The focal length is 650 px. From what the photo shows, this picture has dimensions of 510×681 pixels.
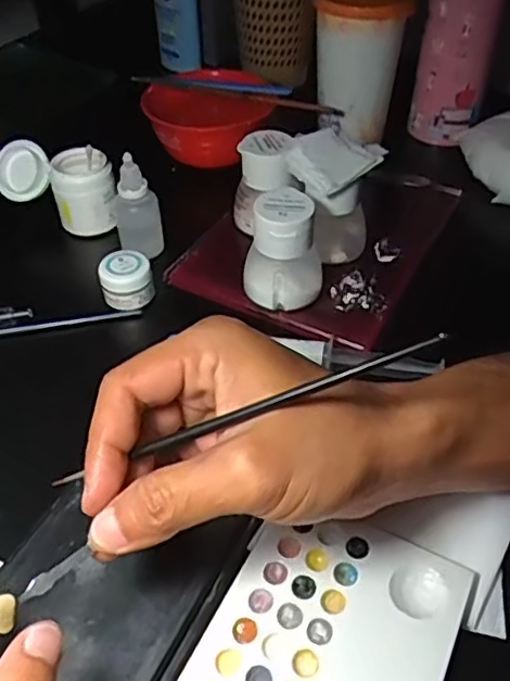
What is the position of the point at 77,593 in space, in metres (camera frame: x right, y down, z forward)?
(-0.076, 0.108, 0.281)

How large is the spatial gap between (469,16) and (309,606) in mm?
453

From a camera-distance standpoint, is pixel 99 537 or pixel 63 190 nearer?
pixel 99 537

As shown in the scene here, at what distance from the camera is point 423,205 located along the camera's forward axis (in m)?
0.51

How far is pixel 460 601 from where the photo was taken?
28.0cm

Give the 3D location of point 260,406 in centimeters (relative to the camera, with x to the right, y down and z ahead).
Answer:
(0.2, 2.4, 23.5)

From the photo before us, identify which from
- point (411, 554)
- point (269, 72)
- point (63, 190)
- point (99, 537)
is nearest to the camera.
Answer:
point (99, 537)

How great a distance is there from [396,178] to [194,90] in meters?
0.18

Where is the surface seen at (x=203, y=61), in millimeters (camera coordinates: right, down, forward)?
(-54, -295, 686)

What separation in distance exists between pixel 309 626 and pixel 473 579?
7.6 centimetres

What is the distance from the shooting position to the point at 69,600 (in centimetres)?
27.9

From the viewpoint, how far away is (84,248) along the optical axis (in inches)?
19.33

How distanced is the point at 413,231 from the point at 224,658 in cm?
35.7

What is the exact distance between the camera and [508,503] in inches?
12.14

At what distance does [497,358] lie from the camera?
0.921 feet

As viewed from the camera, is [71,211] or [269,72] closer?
[71,211]

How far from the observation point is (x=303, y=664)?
0.26 m

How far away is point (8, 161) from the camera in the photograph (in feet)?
1.56

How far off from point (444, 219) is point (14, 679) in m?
0.43

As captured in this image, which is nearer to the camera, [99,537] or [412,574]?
[99,537]

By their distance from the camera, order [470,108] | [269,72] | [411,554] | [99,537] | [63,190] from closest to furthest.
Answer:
[99,537] < [411,554] < [63,190] < [470,108] < [269,72]

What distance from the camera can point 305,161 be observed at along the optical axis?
406 millimetres

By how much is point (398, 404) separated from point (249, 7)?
48.9 cm
